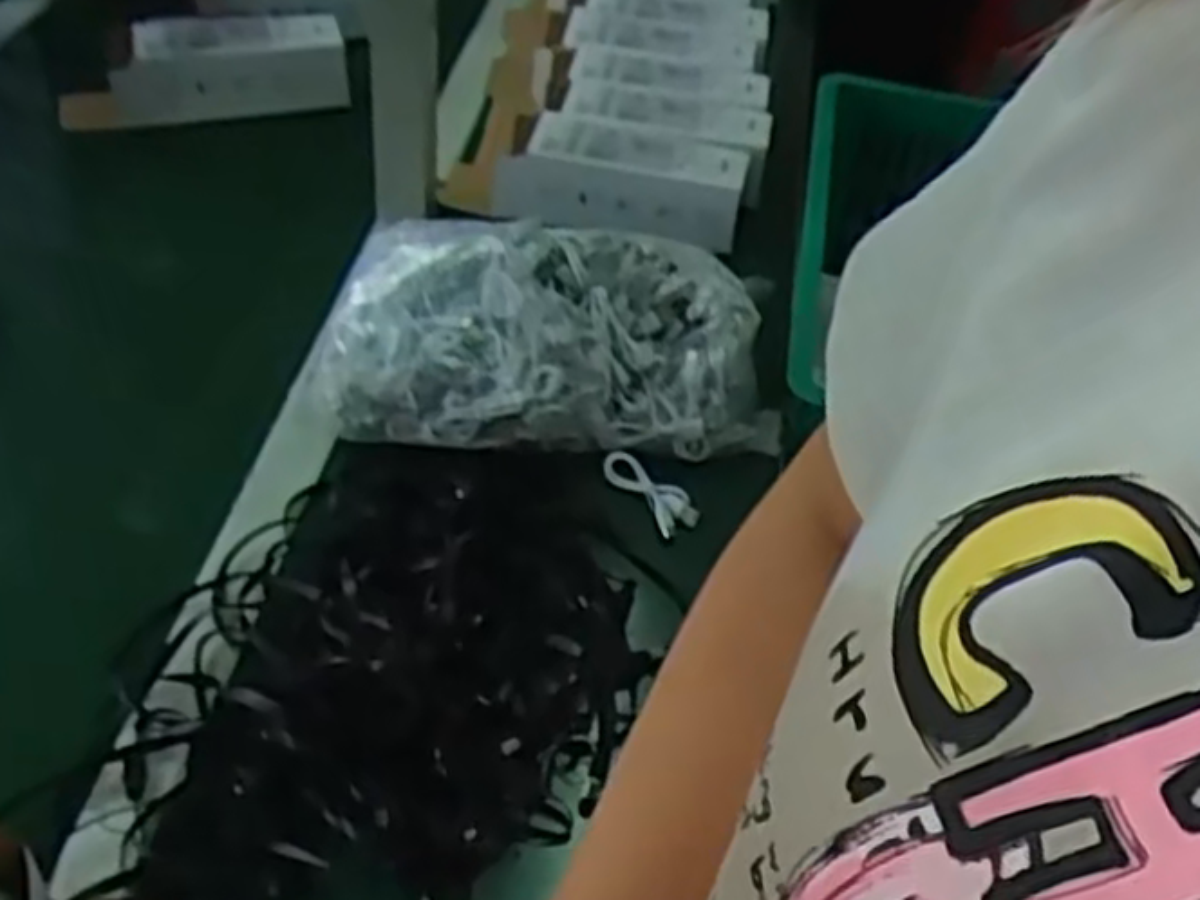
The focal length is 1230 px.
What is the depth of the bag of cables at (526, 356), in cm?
84.1
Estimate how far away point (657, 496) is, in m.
0.793
